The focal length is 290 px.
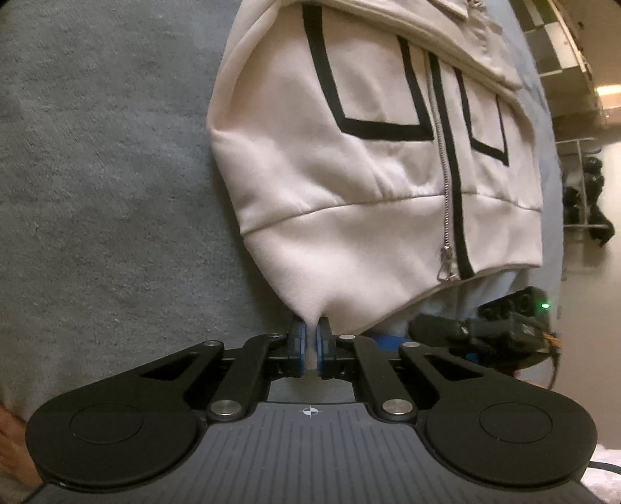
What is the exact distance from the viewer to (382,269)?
0.692 feet

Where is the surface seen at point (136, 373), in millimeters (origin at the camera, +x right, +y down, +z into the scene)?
(-50, 34, 67)

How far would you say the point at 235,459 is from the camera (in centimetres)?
4.4

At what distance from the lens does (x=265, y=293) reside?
7.28 inches

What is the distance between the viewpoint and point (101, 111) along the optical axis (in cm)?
12.1

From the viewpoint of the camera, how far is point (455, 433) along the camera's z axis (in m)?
0.048

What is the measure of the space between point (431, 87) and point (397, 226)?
0.163 meters

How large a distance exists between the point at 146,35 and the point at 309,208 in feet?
0.537

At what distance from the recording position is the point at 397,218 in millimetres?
217

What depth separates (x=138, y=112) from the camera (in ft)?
0.440

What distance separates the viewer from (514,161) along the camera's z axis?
1.111 ft

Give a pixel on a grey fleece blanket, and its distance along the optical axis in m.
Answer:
[97,175], 0.125 m

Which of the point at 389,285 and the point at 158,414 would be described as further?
the point at 389,285

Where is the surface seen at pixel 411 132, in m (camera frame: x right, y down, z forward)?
(0.086, -0.106, 0.228)

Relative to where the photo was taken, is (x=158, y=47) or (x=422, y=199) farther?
(x=422, y=199)

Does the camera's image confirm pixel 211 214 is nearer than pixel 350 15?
Yes

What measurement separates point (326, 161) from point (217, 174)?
2.72 inches

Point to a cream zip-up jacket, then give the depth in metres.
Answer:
(349, 167), 0.186 metres

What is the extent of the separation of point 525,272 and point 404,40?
385mm
